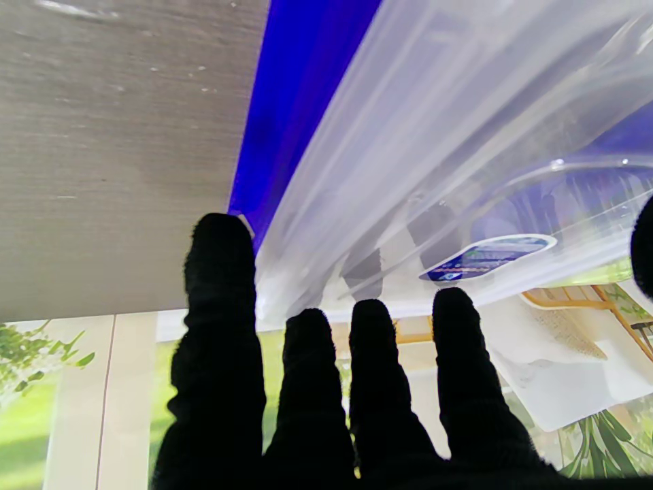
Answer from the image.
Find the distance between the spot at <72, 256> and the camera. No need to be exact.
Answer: Maybe 26 centimeters.
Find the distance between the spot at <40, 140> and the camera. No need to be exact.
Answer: Maybe 15 centimeters.
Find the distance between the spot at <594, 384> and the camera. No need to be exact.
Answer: Maybe 51 centimeters.
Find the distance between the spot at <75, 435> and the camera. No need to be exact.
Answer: Maybe 40 centimeters.
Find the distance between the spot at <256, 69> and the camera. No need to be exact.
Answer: Maybe 13 centimeters.
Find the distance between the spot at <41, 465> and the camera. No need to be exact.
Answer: Maybe 38 centimeters.
